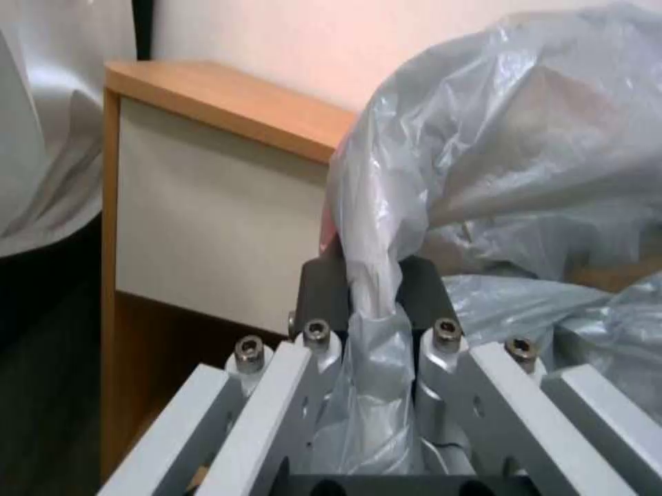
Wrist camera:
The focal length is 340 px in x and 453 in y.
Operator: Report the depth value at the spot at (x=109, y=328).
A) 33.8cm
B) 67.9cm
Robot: A) 33.8cm
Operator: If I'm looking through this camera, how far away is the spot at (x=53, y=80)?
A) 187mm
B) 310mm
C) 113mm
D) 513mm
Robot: B) 310mm
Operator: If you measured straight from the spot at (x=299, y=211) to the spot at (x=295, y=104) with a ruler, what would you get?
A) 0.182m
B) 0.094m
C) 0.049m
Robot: A) 0.182m
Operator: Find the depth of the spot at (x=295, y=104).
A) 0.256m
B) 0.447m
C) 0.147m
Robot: B) 0.447m
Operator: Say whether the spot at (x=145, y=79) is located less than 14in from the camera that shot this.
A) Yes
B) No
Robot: A) Yes
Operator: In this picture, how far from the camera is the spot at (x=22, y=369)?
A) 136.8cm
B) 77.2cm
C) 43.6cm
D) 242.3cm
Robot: C) 43.6cm
